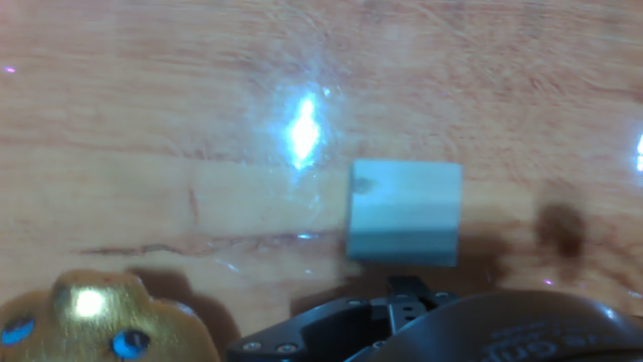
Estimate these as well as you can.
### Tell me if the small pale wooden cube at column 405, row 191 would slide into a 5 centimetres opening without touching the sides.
no

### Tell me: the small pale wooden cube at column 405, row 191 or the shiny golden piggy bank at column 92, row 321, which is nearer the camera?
The closer one is the shiny golden piggy bank.

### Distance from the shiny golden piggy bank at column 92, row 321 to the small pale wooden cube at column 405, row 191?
I'd say 165 millimetres.

